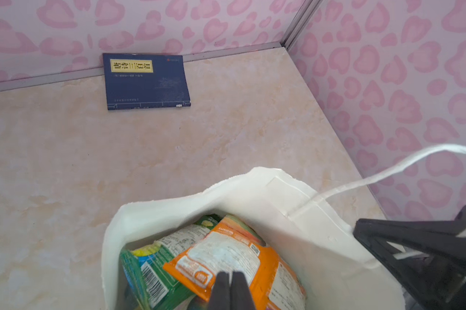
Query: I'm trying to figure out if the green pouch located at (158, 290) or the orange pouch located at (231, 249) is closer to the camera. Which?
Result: The green pouch.
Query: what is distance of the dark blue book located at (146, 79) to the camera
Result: 579 millimeters.
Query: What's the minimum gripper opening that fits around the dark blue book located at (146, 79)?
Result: 179 millimeters.
